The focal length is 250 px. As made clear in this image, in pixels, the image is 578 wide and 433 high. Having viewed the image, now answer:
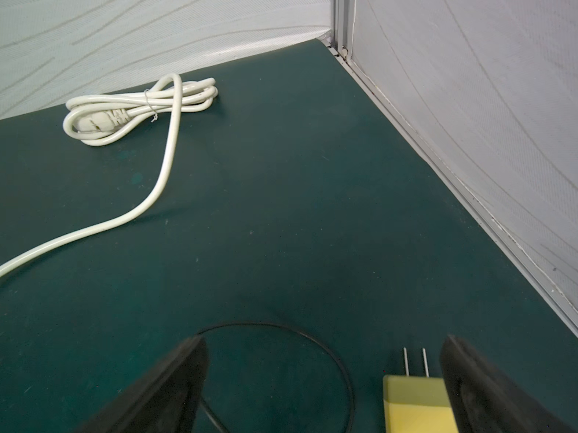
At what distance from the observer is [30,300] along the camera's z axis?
0.233 metres

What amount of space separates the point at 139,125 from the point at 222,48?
18.1 centimetres

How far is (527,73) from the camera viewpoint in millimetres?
190

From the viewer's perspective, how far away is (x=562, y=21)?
0.522ft

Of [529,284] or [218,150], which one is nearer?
[529,284]

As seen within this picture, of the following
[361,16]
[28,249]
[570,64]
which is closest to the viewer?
[570,64]

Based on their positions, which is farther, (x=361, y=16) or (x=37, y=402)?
(x=361, y=16)

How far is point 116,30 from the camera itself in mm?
364

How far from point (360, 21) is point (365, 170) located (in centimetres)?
28.5

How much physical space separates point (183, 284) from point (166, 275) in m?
0.019

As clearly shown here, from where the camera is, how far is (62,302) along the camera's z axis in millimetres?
230

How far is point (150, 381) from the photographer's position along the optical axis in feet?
0.273

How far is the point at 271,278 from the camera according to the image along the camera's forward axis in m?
0.221

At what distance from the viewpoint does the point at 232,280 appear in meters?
0.224

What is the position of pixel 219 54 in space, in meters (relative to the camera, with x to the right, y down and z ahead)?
(-0.112, -0.250, 0.418)

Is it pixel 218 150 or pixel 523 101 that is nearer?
pixel 523 101

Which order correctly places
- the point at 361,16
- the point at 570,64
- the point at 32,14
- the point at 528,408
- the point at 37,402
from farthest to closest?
the point at 361,16, the point at 32,14, the point at 37,402, the point at 570,64, the point at 528,408

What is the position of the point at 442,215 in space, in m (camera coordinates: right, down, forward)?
(0.158, -0.001, 0.239)

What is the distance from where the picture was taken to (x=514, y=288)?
0.642 ft

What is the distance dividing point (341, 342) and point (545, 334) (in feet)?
0.537

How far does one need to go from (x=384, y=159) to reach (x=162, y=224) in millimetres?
251

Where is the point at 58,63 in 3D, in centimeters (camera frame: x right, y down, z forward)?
(-31.4, -19.7, 37.2)

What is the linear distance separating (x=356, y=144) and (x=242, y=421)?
10.83 inches
